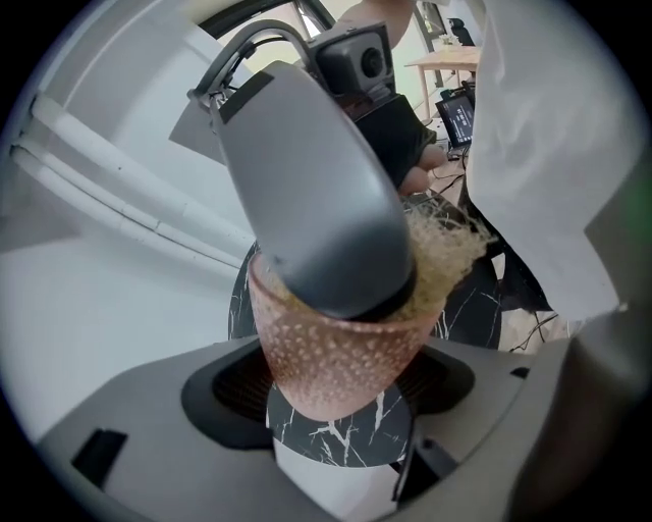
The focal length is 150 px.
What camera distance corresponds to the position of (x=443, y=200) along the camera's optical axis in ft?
0.908

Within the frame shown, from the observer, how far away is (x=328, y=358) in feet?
0.162

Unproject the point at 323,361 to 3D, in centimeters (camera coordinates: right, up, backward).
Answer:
(-0.2, -3.7, -5.1)

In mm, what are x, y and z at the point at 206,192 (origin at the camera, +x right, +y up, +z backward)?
(-562, 315, -570)

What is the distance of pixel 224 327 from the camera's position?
71.3cm

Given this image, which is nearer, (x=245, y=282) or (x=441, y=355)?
(x=441, y=355)

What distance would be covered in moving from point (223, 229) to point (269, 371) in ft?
2.214

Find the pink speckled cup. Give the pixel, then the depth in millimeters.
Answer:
(331, 351), 48 millimeters

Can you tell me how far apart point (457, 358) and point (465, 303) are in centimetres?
23.4

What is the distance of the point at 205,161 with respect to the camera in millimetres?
516

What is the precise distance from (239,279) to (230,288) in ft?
0.900

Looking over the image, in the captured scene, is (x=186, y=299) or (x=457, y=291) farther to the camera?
(x=186, y=299)

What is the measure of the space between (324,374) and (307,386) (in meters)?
0.018

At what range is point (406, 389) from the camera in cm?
6.5

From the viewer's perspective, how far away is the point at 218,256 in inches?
24.82

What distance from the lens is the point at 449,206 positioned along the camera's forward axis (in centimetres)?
26.5

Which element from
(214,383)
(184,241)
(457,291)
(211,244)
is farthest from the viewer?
(211,244)

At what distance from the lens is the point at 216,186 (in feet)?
1.946
